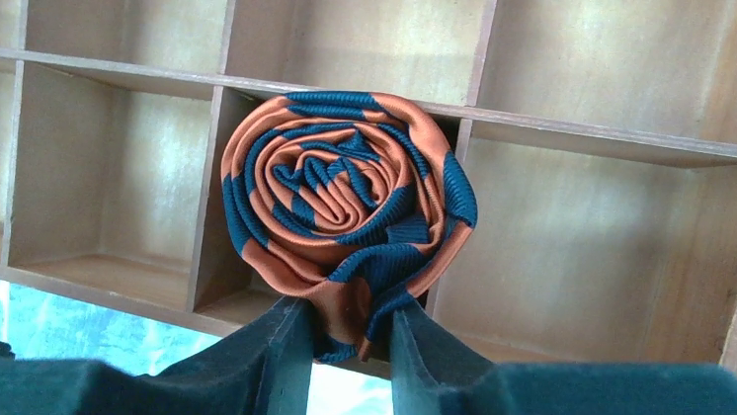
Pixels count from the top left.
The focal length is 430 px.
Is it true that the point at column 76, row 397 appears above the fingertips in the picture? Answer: No.
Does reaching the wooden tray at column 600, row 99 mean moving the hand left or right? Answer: Right.
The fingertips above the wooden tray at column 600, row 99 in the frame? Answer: No.
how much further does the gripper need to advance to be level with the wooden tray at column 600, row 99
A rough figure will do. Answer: Roughly 6 centimeters.
